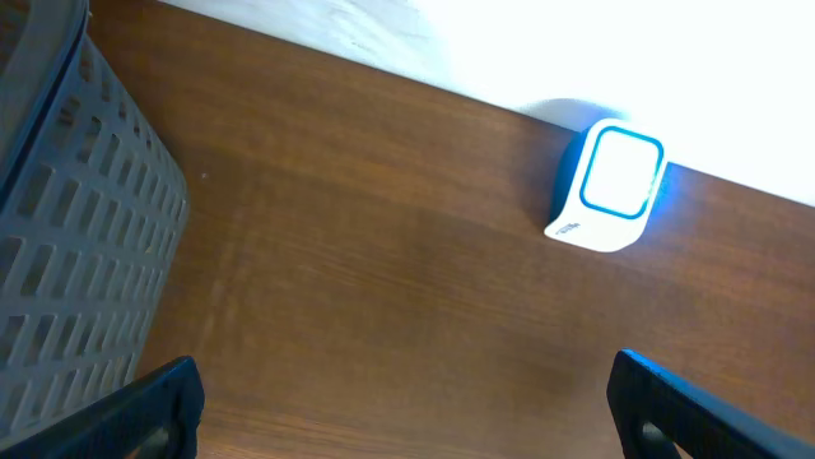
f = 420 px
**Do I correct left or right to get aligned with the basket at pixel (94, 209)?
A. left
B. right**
A. left

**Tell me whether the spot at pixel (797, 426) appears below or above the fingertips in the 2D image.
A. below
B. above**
A. below

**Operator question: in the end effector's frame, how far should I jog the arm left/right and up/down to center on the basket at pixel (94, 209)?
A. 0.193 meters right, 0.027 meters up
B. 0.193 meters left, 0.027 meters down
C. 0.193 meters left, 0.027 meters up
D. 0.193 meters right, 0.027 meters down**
B. 0.193 meters left, 0.027 meters down

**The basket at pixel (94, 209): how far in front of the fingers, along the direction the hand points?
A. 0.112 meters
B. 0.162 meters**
B. 0.162 meters

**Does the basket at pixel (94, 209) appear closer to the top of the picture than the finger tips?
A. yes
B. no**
A. yes

